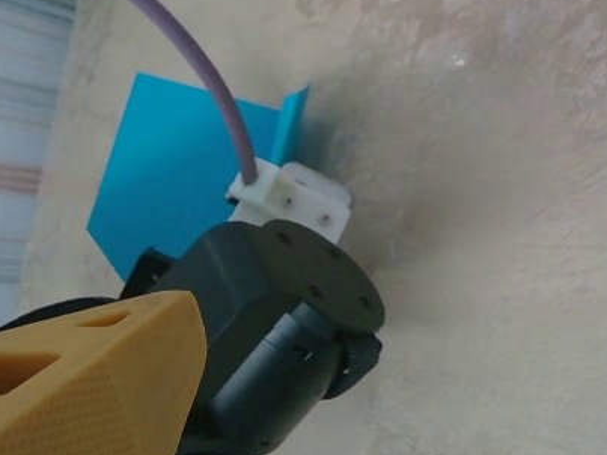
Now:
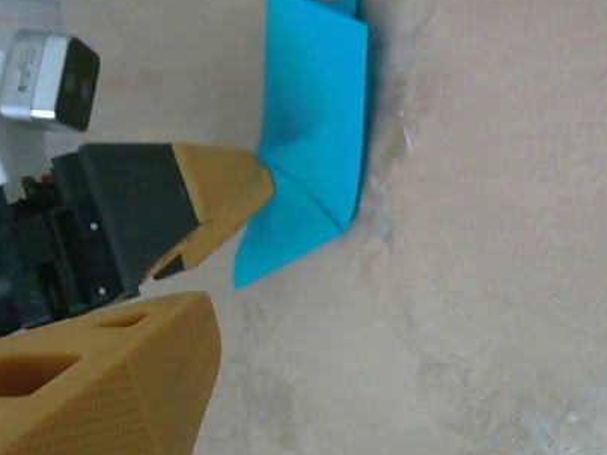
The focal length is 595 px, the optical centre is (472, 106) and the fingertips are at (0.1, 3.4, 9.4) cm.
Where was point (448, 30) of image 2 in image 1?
[434, 172]
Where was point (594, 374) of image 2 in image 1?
[517, 430]
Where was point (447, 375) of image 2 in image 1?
[398, 445]
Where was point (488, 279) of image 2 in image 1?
[444, 360]
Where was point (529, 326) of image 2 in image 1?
[471, 396]
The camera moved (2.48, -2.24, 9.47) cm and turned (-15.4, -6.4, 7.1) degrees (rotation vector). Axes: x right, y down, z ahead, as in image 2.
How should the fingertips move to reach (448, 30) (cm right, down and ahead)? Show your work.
Match in image 1: (434, 172)
Lens distortion: small
Corrected for the turn = (434, 172) rotated by (15.4, 6.4, -7.1) degrees = (499, 11)
Parallax in x = 499 - 448 = 51 px
Pixels from centre = 499 - 472 = 27 px
Depth = (focal length × move right - pixels from centre × move ahead) / parallax = (595 × 2.48 - 27 × 9.47) / 51 = (1475.6 - 255.69) / 51 = 1219.91 / 51 = 23.9 cm
Right of the camera = (x - centre x) × depth / focal length = (448 - 472) × 23.9 / 595 = -1.0 cm
Down from the camera = (y - centre y) × depth / focal length = (30 - 106) × 23.9 / 595 = -3.1 cm
From the fingertips = (right, down, depth) - fingertips = (-1.0, -3.1, 23.9) - (0.1, 3.4, 9.4) = (-1.1, -6.5, 14.5) cm
Between the fingers? no
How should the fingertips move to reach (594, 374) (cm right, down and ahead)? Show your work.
Match in image 1: (517, 430)
Lens distortion: small
Corrected for the turn = (517, 430) rotated by (15.4, 6.4, -7.1) degrees = (604, 238)
Parallax in y = 238 - 374 = -136 px
Pixels from centre = 238 - 106 = 132 px
Depth = (focal length × move down - pixels from centre × move ahead) / parallax = (595 × (-2.24) - 132 × 9.47) / (-136) = (-1332.8 - 1250.04) / (-136) = -2582.84 / (-136) = 19.0 cm
Right of the camera = (x - centre x) × depth / focal length = (594 - 472) × 19.0 / 595 = 3.9 cm
Down from the camera = (y - centre y) × depth / focal length = (374 - 106) × 19.0 / 595 = 8.6 cm
From the fingertips = (right, down, depth) - fingertips = (3.9, 8.6, 19.0) - (0.1, 3.4, 9.4) = (3.8, 5.2, 9.6) cm
Between the fingers? no
